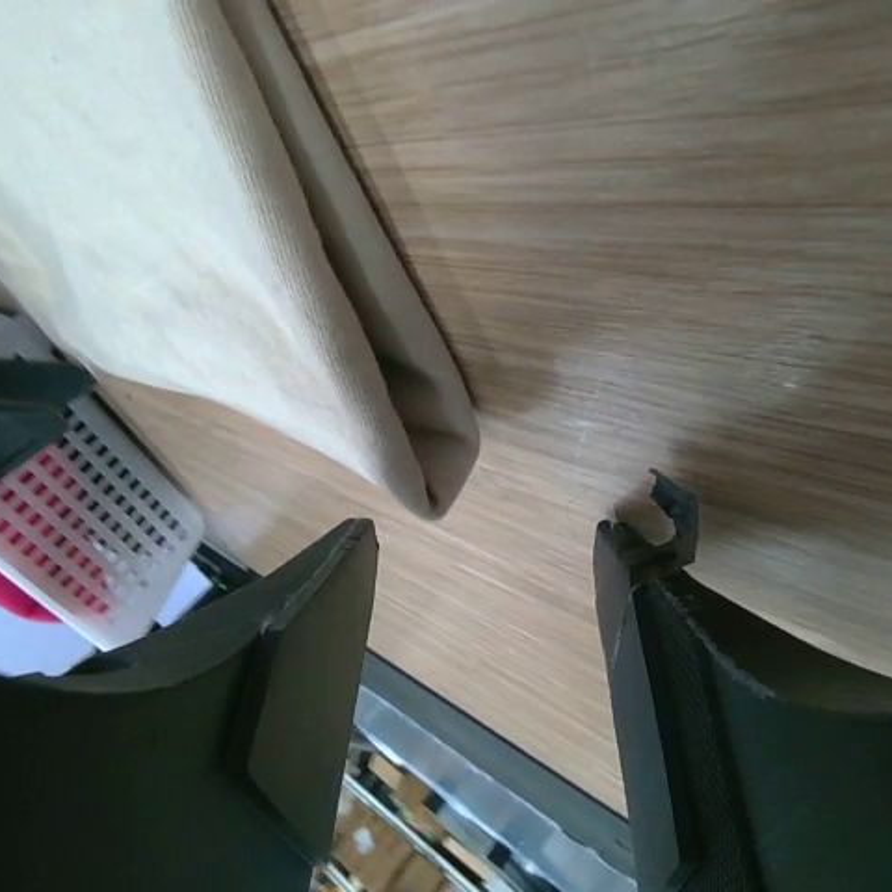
How far would the fingers have to move in a straight line to touch the tan cloth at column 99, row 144?
[a] 5.0 centimetres
[b] 7.5 centimetres
[c] 11.3 centimetres
-> [c] 11.3 centimetres
